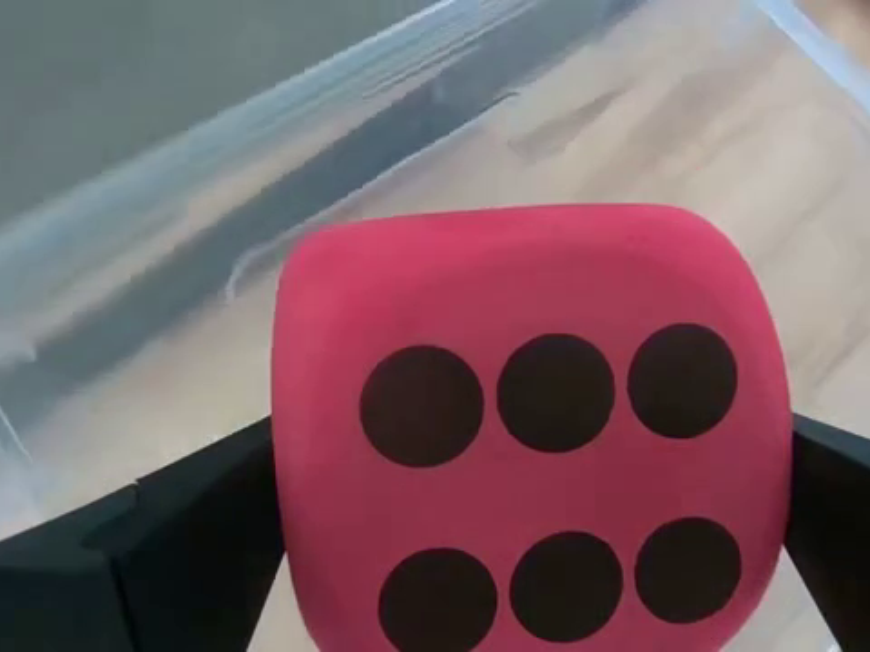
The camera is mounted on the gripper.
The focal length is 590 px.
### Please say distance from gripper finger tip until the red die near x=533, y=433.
1.3 inches

